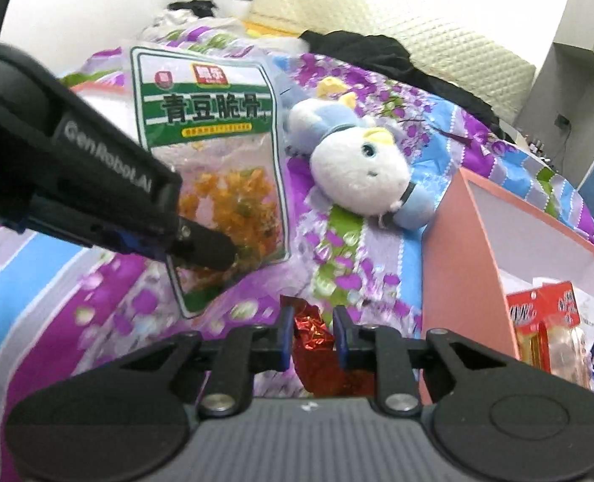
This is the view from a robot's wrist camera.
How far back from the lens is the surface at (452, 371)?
6.5 centimetres.
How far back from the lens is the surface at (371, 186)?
37.1 centimetres.
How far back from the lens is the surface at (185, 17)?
141.1 centimetres.
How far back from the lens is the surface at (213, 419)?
5.4 centimetres.
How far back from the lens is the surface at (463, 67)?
148.3 centimetres.
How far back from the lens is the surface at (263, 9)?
158.2 centimetres.
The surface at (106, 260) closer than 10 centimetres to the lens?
No.
